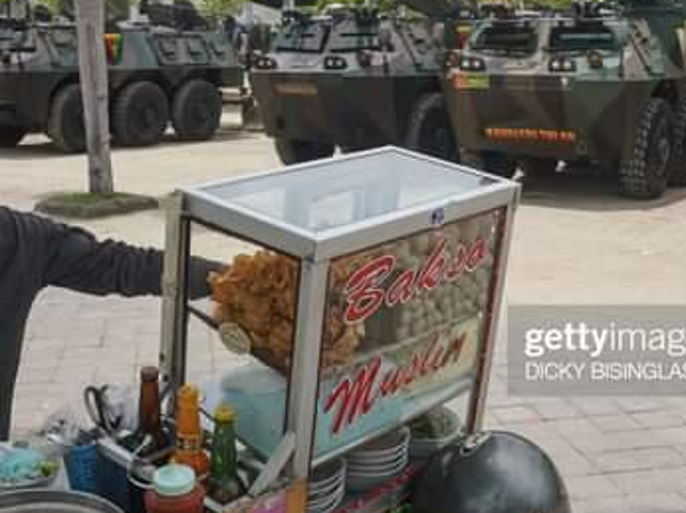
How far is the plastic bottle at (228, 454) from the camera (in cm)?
202.5
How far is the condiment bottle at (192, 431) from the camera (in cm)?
196.2
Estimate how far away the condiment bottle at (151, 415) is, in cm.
222.9
